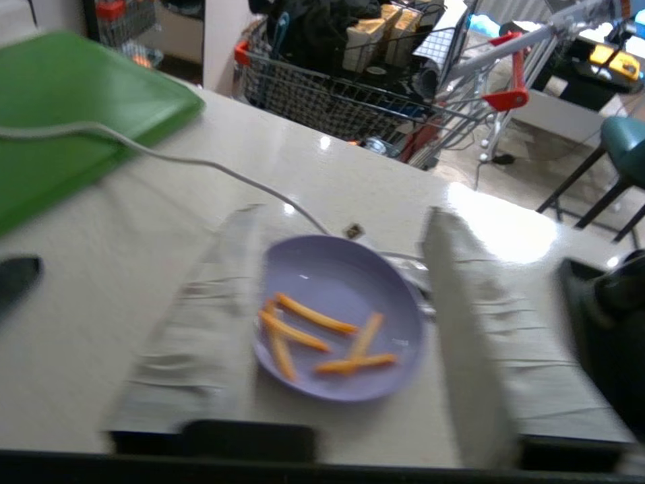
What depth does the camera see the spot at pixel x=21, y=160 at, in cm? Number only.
47.2
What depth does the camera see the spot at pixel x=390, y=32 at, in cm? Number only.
109.7
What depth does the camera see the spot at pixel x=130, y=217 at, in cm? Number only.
48.3
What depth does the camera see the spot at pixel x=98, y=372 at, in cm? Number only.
35.8
